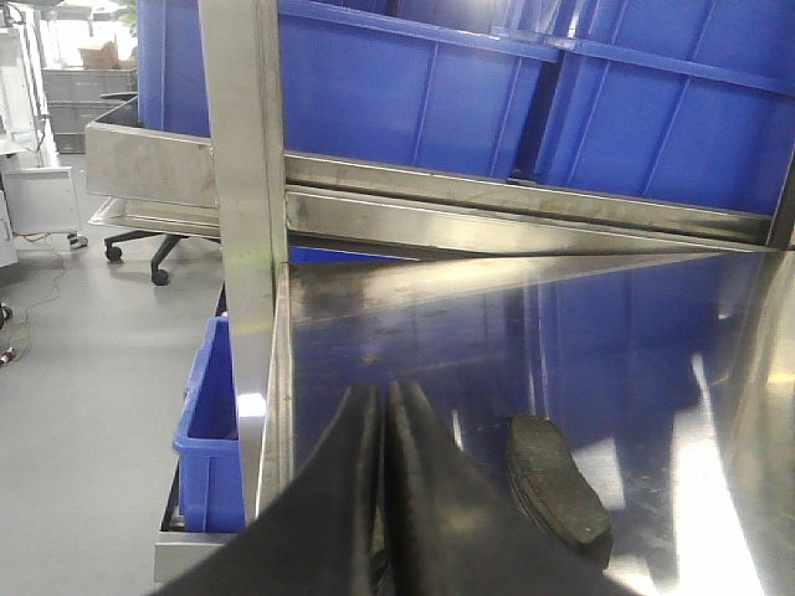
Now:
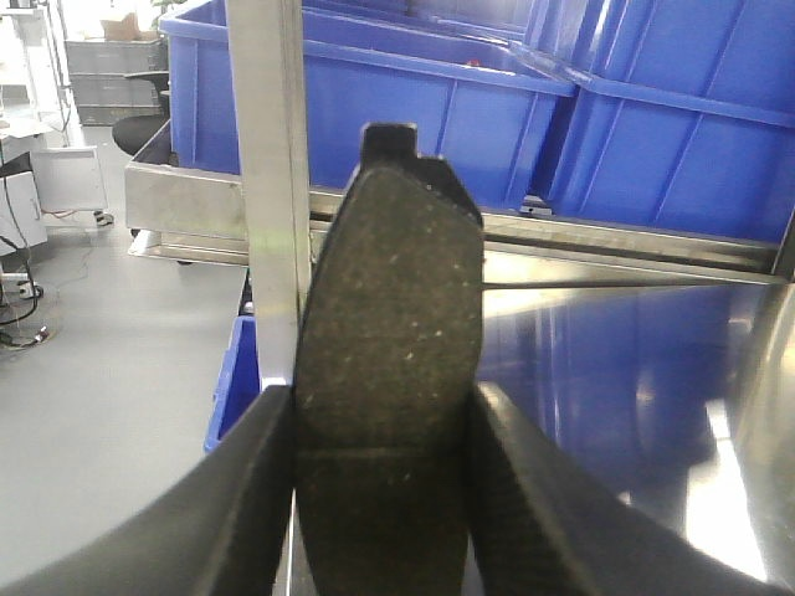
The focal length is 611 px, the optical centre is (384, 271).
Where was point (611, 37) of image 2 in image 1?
[595, 1]
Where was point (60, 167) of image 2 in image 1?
[33, 187]
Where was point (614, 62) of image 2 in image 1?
[598, 24]
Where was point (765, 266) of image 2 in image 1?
[759, 237]
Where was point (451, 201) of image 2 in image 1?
moved
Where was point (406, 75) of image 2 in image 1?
[386, 37]
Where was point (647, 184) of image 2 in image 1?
[636, 154]
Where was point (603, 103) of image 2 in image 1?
[588, 67]
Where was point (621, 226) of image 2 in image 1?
[611, 195]
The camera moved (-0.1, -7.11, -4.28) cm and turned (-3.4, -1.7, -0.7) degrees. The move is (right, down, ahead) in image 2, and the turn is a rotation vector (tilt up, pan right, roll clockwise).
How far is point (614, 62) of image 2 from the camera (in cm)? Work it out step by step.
Same point in image 1: (598, 24)
Lens distortion: small
Corrected for the turn = (598, 24) rotated by (3.4, 1.7, 0.7) degrees = (628, -19)
Parallax in y = -19 - 62 = -81 px
Pixels from centre = -19 - 271 = -290 px
Depth = (focal length * move down - pixels from centre * move ahead) / parallax = (611 * (-7.11) - (-290) * (-4.28)) / (-81) = (-4344.21 - 1241.2) / (-81) = -5585.41 / (-81) = 69.0 cm
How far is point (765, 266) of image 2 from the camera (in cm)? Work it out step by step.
Same point in image 1: (759, 237)
Lens distortion: small
Corrected for the turn = (759, 237) rotated by (3.4, 1.7, 0.7) degrees = (787, 204)
Parallax in y = 204 - 266 = -62 px
Pixels from centre = 204 - 271 = -67 px
Depth = (focal length * move down - pixels from centre * move ahead) / parallax = (611 * (-7.11) - (-67) * (-4.28)) / (-62) = (-4344.21 - 286.76) / (-62) = -4630.97 / (-62) = 74.7 cm
